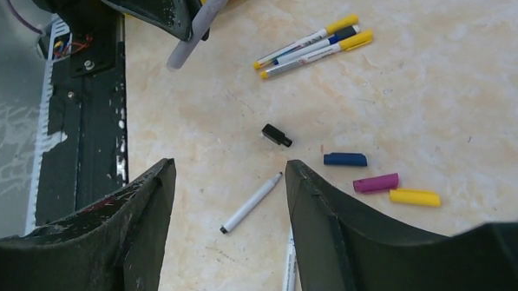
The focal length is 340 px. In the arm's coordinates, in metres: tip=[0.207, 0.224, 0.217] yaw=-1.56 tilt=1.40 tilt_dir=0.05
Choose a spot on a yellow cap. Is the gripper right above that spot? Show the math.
Yellow cap: pixel (418, 197)
Spot straight below the gripper: (279, 246)
Offset right in the picture ≈ 0.129 m
Offset up in the picture ≈ 0.034 m
Picture right, in the arm's axes = (cos(yaw), sin(yaw)) = (cos(-1.56), sin(-1.56)) = (0.011, -1.000)
Picture up, in the arm's axes = (-sin(yaw), cos(yaw)) = (1.000, 0.011)
Move = offset right × picture right + offset up × picture up = 0.129 × (0.011, -1.000) + 0.034 × (1.000, 0.011) = (0.035, -0.129) m
New position = tip + move = (0.207, 0.224) + (0.035, -0.129) = (0.242, 0.095) m
Distance to move = √(0.035² + (-0.129)²) = 0.134 m
Lined up (within 0.02 m)? 0.134 ≥ 0.02, so no
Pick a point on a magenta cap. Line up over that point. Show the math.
Magenta cap: pixel (383, 182)
Spot straight below the gripper: (279, 246)
Offset right in the picture ≈ 0.103 m
Offset up in the picture ≈ 0.050 m
Picture right, in the arm's axes = (cos(yaw), sin(yaw)) = (cos(-1.56), sin(-1.56)) = (0.011, -1.000)
Picture up, in the arm's axes = (-sin(yaw), cos(yaw)) = (1.000, 0.011)
Move = offset right × picture right + offset up × picture up = 0.103 × (0.011, -1.000) + 0.050 × (1.000, 0.011) = (0.051, -0.102) m
New position = tip + move = (0.207, 0.224) + (0.051, -0.102) = (0.258, 0.122) m
Distance to move = √(0.051² + (-0.102)²) = 0.114 m
Already lined up (within 0.02 m)? 0.114 ≥ 0.02, so no
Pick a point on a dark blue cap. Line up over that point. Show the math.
Dark blue cap: pixel (337, 158)
Spot straight below the gripper: (279, 246)
Offset right in the picture ≈ 0.065 m
Offset up in the picture ≈ 0.078 m
Picture right, in the arm's axes = (cos(yaw), sin(yaw)) = (cos(-1.56), sin(-1.56)) = (0.011, -1.000)
Picture up, in the arm's axes = (-sin(yaw), cos(yaw)) = (1.000, 0.011)
Move = offset right × picture right + offset up × picture up = 0.065 × (0.011, -1.000) + 0.078 × (1.000, 0.011) = (0.079, -0.064) m
New position = tip + move = (0.207, 0.224) + (0.079, -0.064) = (0.286, 0.160) m
Distance to move = √(0.079² + (-0.064)²) = 0.102 m
Already lined up (within 0.02 m)? 0.102 ≥ 0.02, so no
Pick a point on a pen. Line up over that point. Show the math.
Pen: pixel (364, 38)
Spot straight below the gripper: (279, 246)
Offset right in the picture ≈ 0.116 m
Offset up in the picture ≈ 0.225 m
Picture right, in the arm's axes = (cos(yaw), sin(yaw)) = (cos(-1.56), sin(-1.56)) = (0.011, -1.000)
Picture up, in the arm's axes = (-sin(yaw), cos(yaw)) = (1.000, 0.011)
Move = offset right × picture right + offset up × picture up = 0.116 × (0.011, -1.000) + 0.225 × (1.000, 0.011) = (0.226, -0.114) m
New position = tip + move = (0.207, 0.224) + (0.226, -0.114) = (0.433, 0.110) m
Distance to move = √(0.226² + (-0.114)²) = 0.253 m
Already lined up (within 0.02 m)? 0.253 ≥ 0.02, so no
